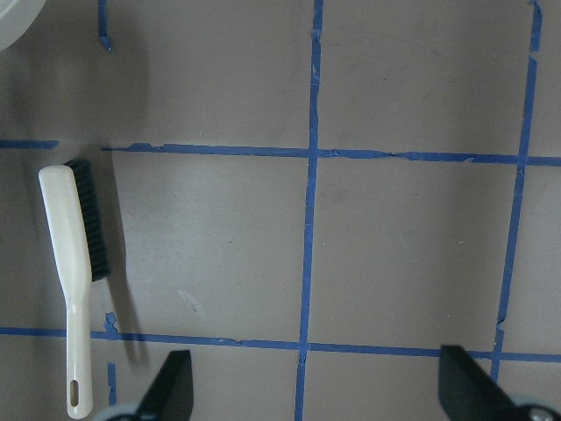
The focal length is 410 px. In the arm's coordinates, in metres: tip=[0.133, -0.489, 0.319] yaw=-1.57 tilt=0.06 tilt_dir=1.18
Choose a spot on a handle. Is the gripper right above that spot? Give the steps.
Handle: pixel (79, 354)
Going straight down, the gripper lands at: (308, 234)
Offset right in the picture ≈ -0.255 m
Offset up in the picture ≈ -0.121 m
Picture right, in the arm's axes = (cos(yaw), sin(yaw)) = (cos(-1.57), sin(-1.57)) = (0.001, -1.000)
Picture up, in the arm's axes = (-sin(yaw), cos(yaw)) = (1.000, 0.001)
Move = offset right · picture right + offset up · picture up = -0.255 · (0.001, -1.000) + (-0.121) · (1.000, 0.001) = (-0.121, 0.255) m
Goal = tip + move = (0.133, -0.489) + (-0.121, 0.255) = (0.012, -0.234) m
Length of the move = √((-0.121)² + 0.255²) = 0.282 m
Lined up (within 0.02 m)? 0.282 ≥ 0.02, so no
